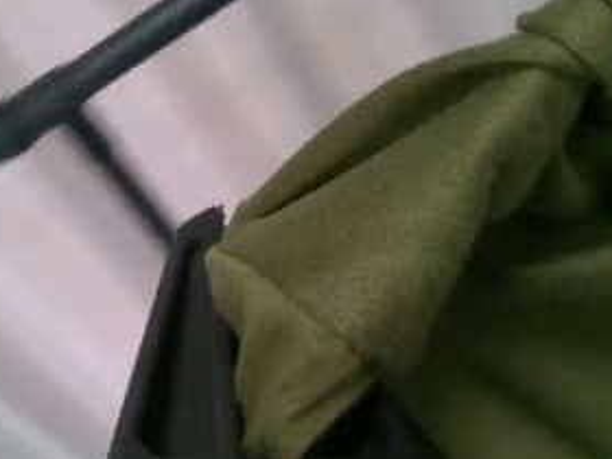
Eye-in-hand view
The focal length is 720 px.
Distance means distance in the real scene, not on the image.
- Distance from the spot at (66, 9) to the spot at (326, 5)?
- Just about 38.7 cm.
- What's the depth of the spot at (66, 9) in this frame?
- The spot at (66, 9) sits about 100.5 cm away.
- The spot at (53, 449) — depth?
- Roughly 144.5 cm.
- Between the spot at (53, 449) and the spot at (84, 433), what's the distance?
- roughly 7.3 cm
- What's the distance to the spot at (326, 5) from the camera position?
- 110.0 cm from the camera.
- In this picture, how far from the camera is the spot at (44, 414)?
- The spot at (44, 414) sits about 140.0 cm away.
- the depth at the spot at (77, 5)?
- 100.3 cm.
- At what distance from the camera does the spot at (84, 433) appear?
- It's about 146.3 cm away.
